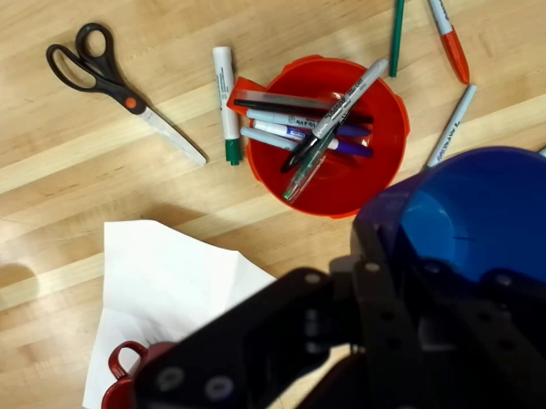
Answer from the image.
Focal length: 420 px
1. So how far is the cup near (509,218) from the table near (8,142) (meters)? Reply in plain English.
0.520 meters
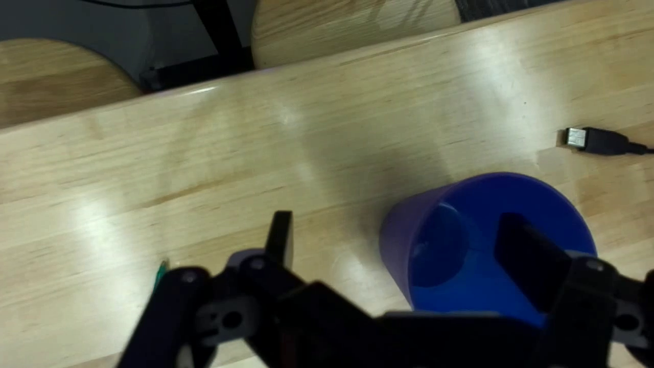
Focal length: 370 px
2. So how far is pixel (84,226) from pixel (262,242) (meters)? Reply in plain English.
0.110 meters
